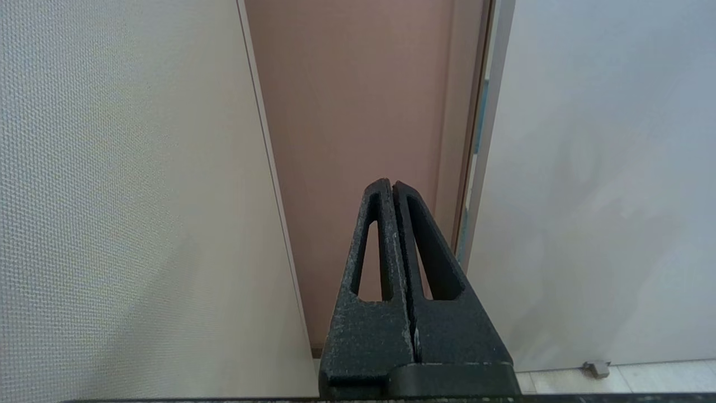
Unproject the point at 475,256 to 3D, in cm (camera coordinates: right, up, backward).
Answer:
(19.1, -8.3, -59.9)

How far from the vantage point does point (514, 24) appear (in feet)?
1.308

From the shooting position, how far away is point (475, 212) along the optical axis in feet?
1.848

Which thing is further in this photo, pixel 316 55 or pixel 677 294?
pixel 677 294

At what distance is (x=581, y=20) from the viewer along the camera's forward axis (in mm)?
394

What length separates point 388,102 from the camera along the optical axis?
50.8cm

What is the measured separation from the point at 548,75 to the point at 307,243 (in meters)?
0.448

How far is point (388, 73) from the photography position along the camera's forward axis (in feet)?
1.593

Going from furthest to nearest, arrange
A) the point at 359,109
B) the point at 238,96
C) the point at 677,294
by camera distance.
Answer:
the point at 677,294, the point at 359,109, the point at 238,96

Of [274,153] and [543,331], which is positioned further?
[543,331]

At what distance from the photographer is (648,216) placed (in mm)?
551

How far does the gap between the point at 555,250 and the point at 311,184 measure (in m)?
0.411

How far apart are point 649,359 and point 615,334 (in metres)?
0.140

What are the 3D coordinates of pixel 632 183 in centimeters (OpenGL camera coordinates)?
(39.2, 3.2, -51.7)

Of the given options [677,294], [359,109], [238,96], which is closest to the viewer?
[238,96]

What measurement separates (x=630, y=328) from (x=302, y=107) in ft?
2.475

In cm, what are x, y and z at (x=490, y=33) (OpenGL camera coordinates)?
(15.6, 20.5, -42.9)

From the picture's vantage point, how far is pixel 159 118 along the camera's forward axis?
24.3cm

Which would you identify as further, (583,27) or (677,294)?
(677,294)

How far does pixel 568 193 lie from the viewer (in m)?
0.526

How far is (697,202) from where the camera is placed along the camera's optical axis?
0.537 metres

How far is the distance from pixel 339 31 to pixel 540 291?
1.781ft

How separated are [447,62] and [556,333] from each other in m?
0.576
